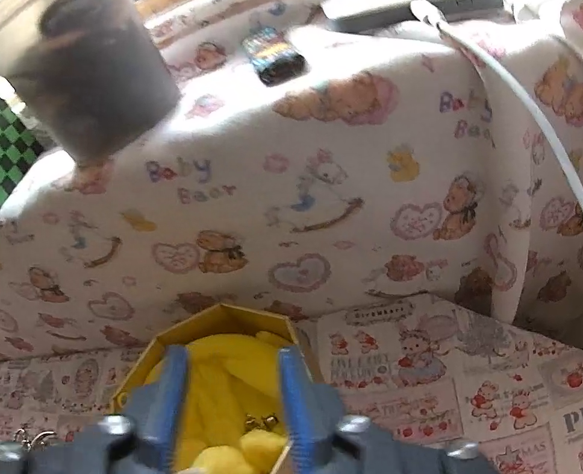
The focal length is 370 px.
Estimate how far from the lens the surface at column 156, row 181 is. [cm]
15.9 cm
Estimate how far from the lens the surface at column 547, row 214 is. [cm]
18.1 cm
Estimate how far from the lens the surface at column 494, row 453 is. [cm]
14.4 cm
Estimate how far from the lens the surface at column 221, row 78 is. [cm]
18.7 cm
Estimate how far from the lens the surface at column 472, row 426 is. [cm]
15.8 cm
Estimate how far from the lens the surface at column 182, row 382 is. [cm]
9.5 cm
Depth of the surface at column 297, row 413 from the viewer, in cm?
8.0 cm
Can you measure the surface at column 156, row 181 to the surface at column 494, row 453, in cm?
21.5 cm
